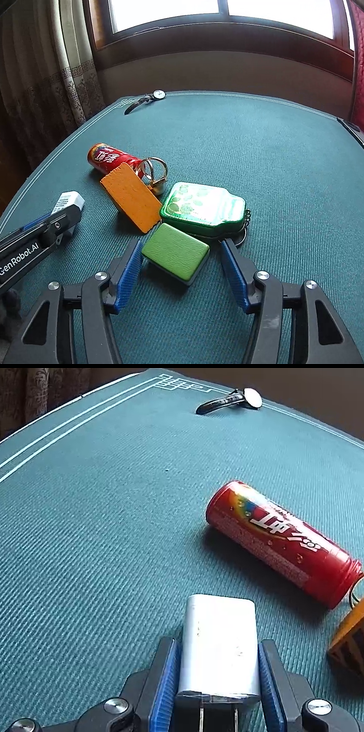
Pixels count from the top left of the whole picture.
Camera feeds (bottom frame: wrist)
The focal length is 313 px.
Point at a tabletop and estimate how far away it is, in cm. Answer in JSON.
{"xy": [37, 551], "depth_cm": 14.5}
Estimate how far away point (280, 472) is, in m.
0.266
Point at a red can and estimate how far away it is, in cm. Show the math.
Pixel: (278, 539)
Edge pixels: (215, 494), (350, 589)
Span in the image = √((350 - 215)² + (589 - 494)²) = 165 px
True span ≈ 8.9 cm
Distance = focal length · true span / span in the image = 313 · 8.9 / 165 = 16.9 cm
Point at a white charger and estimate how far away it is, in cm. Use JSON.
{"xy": [219, 653], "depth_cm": 11.0}
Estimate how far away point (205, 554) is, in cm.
17.3
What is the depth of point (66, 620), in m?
0.126
